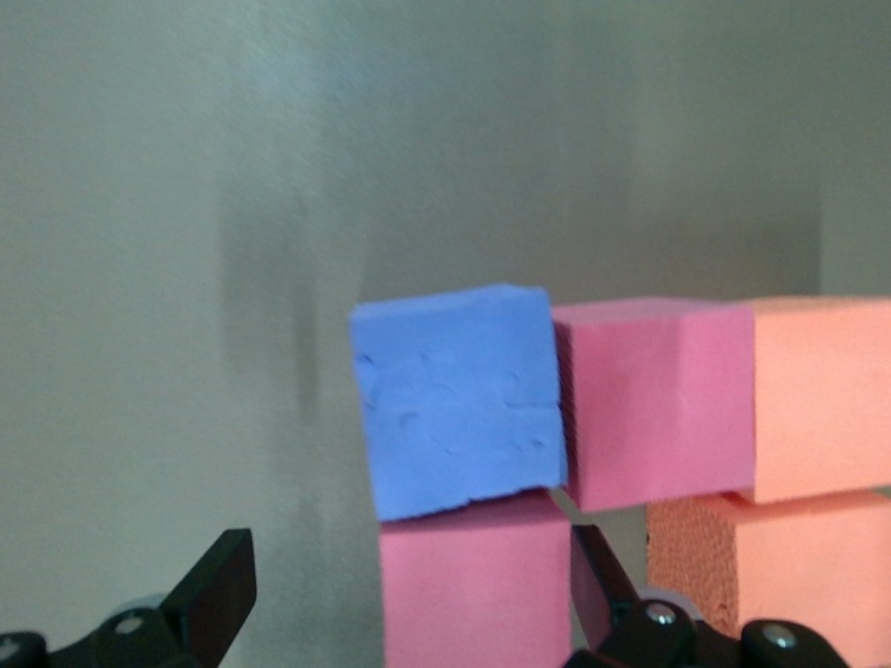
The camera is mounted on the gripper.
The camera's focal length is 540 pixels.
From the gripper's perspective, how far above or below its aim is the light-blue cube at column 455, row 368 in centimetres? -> up: 5.2
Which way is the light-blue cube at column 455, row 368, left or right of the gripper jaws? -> right
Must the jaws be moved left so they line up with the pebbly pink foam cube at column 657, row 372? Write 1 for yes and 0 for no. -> 0
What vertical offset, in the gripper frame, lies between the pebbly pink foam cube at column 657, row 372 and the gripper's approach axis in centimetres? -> up: 4.9
